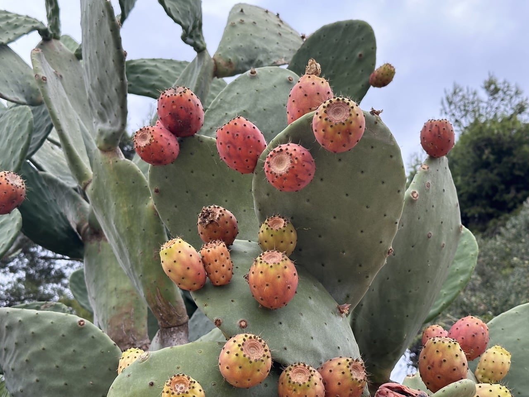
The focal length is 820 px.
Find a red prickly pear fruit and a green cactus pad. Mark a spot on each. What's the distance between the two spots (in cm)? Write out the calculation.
Red prickly pear fruit: at (308, 92), depth ≈ 99.9 cm
Green cactus pad: at (341, 207), depth ≈ 97.4 cm
Difference across the image ≈ 14.4 cm
Depth difference = 99.9 - 97.4 = 2.5 cm
Straight-line distance = √(difference across the image² + depth difference²) = √(14.4² + 2.5²) = 14.6 cm
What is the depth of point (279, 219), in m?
0.962
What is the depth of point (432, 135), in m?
1.161
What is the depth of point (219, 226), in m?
0.981
